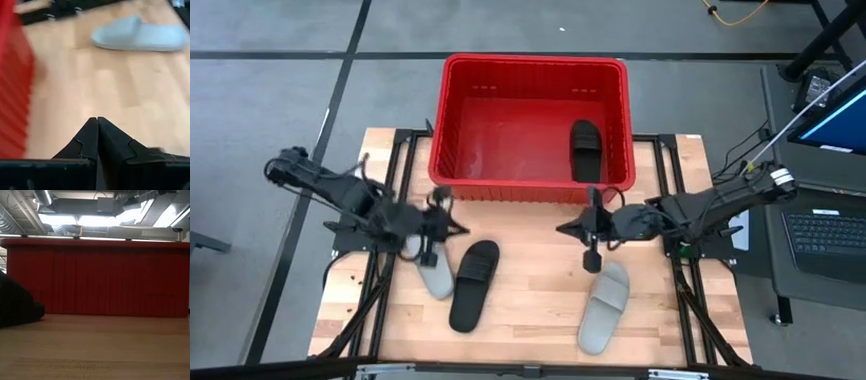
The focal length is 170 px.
The bin wall at pixel (7, 100) is how far from the camera? Approximately 0.315 m.
whats closer to the camera the surface at (32, 88) or the surface at (12, 28) The surface at (12, 28).
I need to know which is nearer the camera, the surface at (182, 118) or the surface at (68, 34). The surface at (182, 118).
So how far away from us is the surface at (74, 66) in this picture? Approximately 0.511 m.
Tell me the distance from the viewpoint to the surface at (15, 69). Approximately 0.375 m.
